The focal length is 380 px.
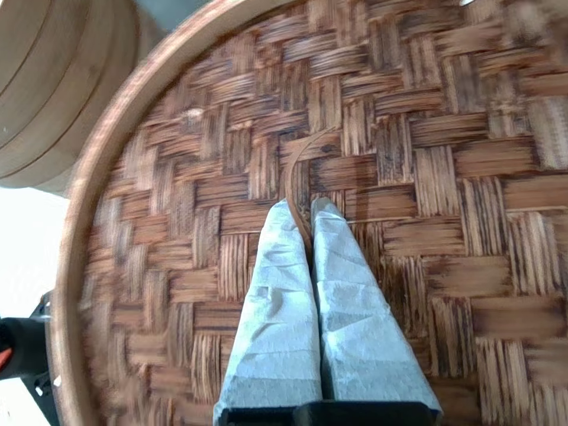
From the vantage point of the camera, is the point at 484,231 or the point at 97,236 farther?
the point at 97,236

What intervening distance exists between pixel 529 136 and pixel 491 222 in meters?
0.029

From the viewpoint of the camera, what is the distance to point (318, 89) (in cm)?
15.4

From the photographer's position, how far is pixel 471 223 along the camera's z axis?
12.1cm

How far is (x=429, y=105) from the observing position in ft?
0.442

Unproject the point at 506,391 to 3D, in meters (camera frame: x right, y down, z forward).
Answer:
(0.062, 0.050, 0.107)

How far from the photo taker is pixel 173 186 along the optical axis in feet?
0.571

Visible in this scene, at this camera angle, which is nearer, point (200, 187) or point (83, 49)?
point (200, 187)

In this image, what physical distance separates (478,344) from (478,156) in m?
0.058

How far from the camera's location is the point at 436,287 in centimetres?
12.1

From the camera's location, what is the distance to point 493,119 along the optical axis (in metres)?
0.125

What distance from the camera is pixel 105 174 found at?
0.191 m

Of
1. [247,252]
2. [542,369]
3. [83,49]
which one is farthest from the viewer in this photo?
[83,49]

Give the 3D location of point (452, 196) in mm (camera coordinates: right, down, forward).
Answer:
(55, -5, 125)

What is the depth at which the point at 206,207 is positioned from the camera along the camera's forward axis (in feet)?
0.540

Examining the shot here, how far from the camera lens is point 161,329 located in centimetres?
16.3

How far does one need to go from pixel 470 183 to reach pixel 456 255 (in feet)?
0.079

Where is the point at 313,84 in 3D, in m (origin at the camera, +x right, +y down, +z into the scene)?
(0.012, -0.052, 0.155)

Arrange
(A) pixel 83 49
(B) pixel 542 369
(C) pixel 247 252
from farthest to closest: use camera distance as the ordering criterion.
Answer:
(A) pixel 83 49, (C) pixel 247 252, (B) pixel 542 369

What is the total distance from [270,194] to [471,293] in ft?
0.261

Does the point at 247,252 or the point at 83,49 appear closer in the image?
the point at 247,252

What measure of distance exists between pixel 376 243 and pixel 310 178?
35 millimetres

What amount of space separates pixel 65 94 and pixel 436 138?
12.84 inches
